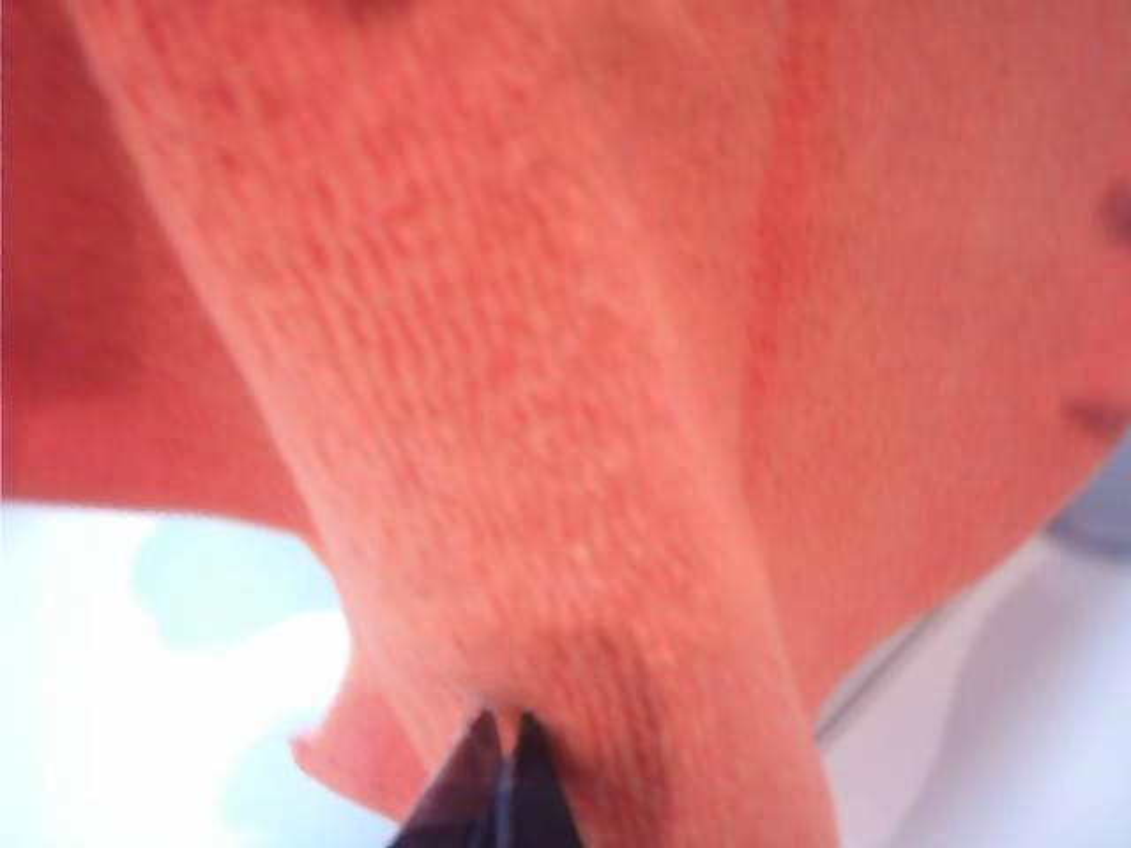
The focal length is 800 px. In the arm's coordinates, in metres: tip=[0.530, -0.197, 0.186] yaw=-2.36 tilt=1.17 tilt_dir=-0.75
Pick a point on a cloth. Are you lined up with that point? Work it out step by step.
Cloth: at (815, 248)
Where the gripper would land if lowered vertically: (502, 747)
Error right in the picture ≈ 0.044 m
Error up in the picture ≈ 0.067 m
Picture right, in the arm's axes = (cos(yaw), sin(yaw)) = (cos(-2.36), sin(-2.36)) = (-0.710, -0.704)
Picture up, in the arm's axes = (-sin(yaw), cos(yaw)) = (0.704, -0.710)
Move = error right × picture right + error up × picture up = 0.044 × (-0.710, -0.704) + 0.067 × (0.704, -0.710) = (0.016, -0.079) m
New position = tip + move = (0.530, -0.197) + (0.016, -0.079) = (0.546, -0.276) m
Length of the move = √(0.016² + (-0.079)²) = 0.081 m
Lined up (within 0.02 m)? 0.081 ≥ 0.02, so no
